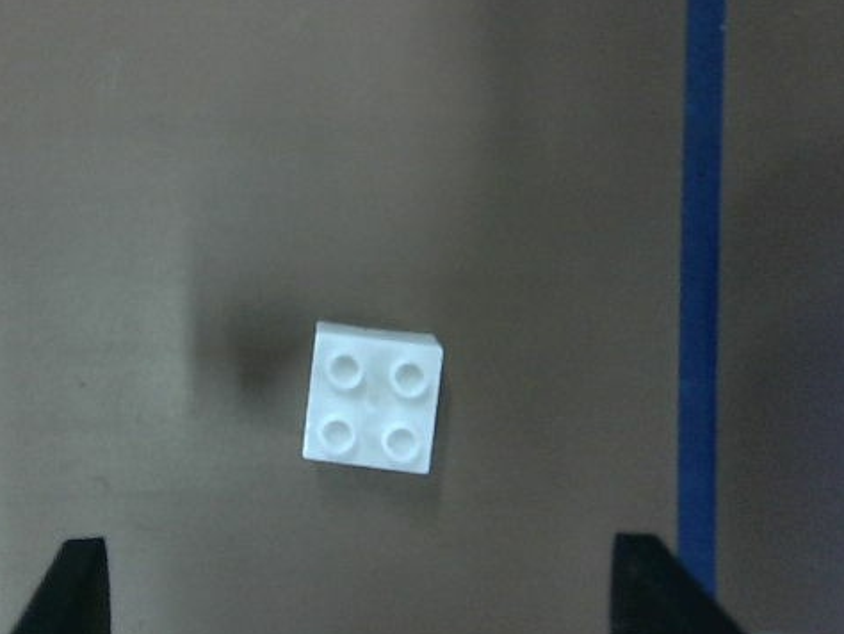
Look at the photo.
The lateral shift required before the jaws line up with the block is 0.2 inches right.
As shown by the wrist cam, the gripper reaches the block in aim by moving up.
In the pointing direction, the distance still to close between the jaws and the block is 1.8 inches.
